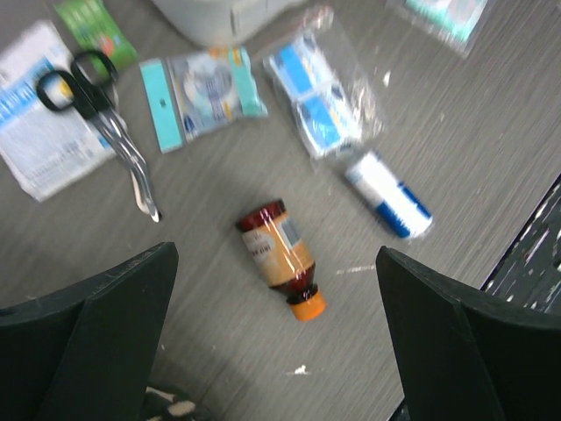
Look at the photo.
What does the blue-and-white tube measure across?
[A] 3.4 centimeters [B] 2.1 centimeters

[A]

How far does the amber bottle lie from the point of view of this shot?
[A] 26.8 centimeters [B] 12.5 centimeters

[A]

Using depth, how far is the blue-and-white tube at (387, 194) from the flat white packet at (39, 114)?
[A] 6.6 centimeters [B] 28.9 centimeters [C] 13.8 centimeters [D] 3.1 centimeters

[B]

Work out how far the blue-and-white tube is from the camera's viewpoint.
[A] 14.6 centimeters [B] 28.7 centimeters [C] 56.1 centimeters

[B]

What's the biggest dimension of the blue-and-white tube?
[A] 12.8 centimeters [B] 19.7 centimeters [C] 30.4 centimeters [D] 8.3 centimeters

[D]

